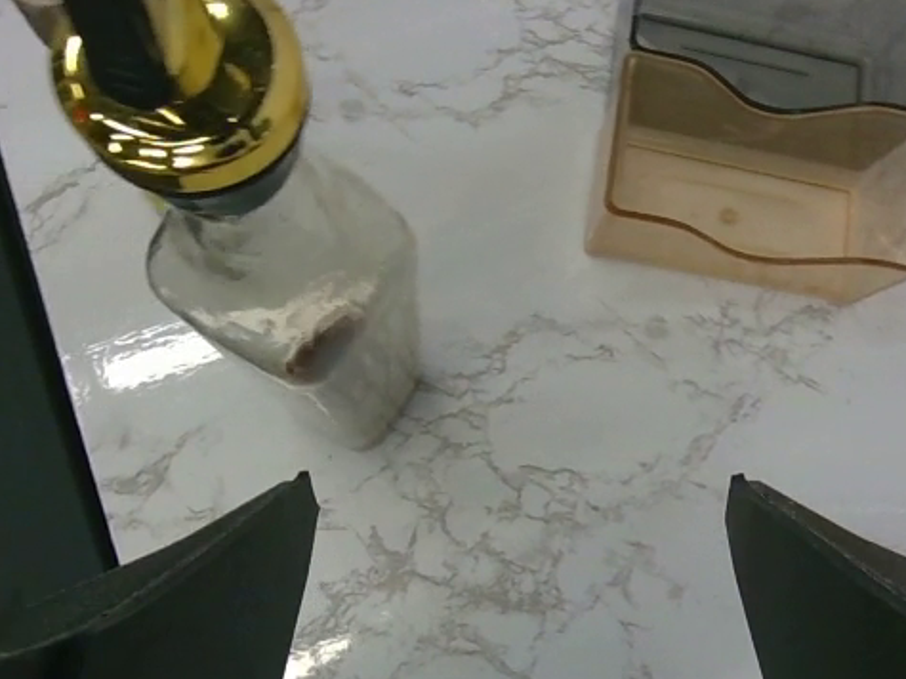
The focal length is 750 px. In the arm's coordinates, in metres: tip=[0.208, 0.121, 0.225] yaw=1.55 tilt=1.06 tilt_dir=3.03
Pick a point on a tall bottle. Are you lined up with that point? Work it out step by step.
Tall bottle: at (283, 256)
Where the gripper would land if lowered straight down: (453, 534)
Error right in the image ~ -0.049 m
Error up in the image ~ 0.053 m
Image right, in the arm's axes = (cos(yaw), sin(yaw)) = (cos(1.55), sin(1.55)) = (0.021, 1.000)
Image up, in the arm's axes = (-sin(yaw), cos(yaw)) = (-1.000, 0.021)
Move = error right * image right + error up * image up = -0.049 * (0.021, 1.000) + 0.053 * (-1.000, 0.021) = (-0.054, -0.048) m
New position = tip + move = (0.208, 0.121) + (-0.054, -0.048) = (0.154, 0.073) m
Distance to move = sqrt((-0.054)**2 + (-0.048)**2) = 0.072 m
Lined up (within 0.02 m)? 0.072 >= 0.02, so no
